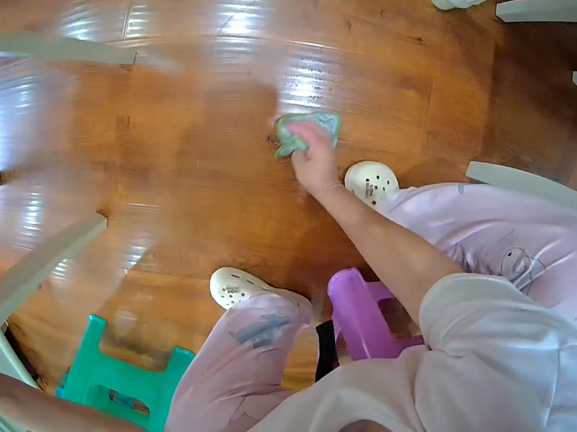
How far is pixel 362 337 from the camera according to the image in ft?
1.688

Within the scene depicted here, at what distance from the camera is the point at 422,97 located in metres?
0.490

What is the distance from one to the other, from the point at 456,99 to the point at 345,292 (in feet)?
1.586

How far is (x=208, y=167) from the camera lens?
0.526 m

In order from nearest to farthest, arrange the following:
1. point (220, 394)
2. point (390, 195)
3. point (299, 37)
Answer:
point (220, 394) < point (299, 37) < point (390, 195)

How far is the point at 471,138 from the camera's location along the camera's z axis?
0.528 meters

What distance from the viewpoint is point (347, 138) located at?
514 millimetres

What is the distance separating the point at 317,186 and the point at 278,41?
278 mm

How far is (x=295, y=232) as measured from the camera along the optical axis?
579 mm

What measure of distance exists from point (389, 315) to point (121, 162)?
2.025 ft

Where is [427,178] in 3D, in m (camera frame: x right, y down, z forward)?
(0.296, -0.080, 0.561)

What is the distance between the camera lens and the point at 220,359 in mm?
382

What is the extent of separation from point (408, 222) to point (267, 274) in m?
0.323

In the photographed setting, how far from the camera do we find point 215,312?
67.2cm

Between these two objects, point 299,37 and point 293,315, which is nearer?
point 299,37

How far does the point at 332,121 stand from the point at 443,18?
340 millimetres

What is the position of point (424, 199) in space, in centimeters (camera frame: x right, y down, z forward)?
(22.8, -2.9, 44.6)

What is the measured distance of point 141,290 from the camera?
0.653 metres

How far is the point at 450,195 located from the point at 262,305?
1.354 feet

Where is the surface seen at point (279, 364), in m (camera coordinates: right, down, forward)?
(-0.017, 0.251, 0.440)

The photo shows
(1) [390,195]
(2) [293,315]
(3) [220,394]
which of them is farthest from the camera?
(2) [293,315]

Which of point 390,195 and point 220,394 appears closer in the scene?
point 220,394
